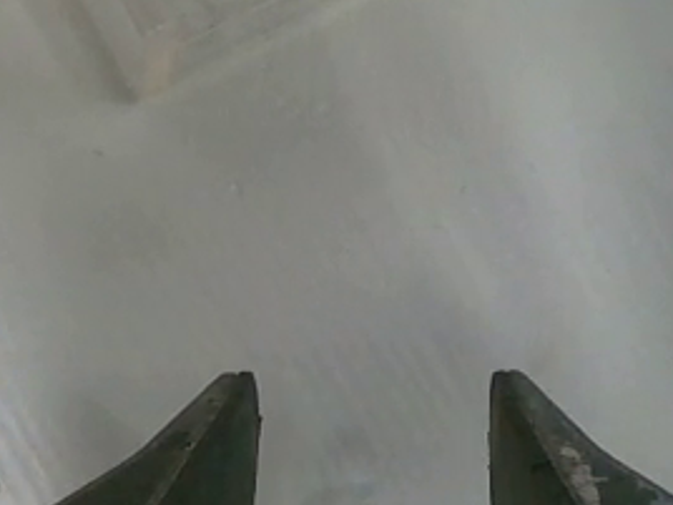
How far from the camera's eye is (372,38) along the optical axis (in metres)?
0.19

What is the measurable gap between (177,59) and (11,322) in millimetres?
55

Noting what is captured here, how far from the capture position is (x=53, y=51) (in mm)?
174

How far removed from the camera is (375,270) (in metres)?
0.18

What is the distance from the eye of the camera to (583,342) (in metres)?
0.19

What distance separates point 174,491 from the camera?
9.8 cm

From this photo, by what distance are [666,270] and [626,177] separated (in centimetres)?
2.1

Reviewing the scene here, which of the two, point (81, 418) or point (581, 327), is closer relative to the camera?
point (81, 418)

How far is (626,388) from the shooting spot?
195mm

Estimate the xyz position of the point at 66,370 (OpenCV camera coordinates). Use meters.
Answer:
(-0.047, 0.021, 0.172)

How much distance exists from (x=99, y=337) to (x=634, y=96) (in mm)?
115

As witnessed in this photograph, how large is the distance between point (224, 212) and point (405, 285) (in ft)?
0.12

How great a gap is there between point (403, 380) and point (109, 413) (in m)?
0.05

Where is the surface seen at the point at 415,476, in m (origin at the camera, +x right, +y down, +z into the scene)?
(0.015, 0.042, 0.185)

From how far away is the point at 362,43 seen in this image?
18.6 centimetres

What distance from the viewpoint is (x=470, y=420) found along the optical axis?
0.19m

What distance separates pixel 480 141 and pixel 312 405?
0.06 meters

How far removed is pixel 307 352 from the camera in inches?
7.13

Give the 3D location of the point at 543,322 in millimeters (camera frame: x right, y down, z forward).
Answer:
(41, 14, 191)

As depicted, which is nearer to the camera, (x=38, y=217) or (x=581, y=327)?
(x=38, y=217)

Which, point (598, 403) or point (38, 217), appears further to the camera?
point (598, 403)
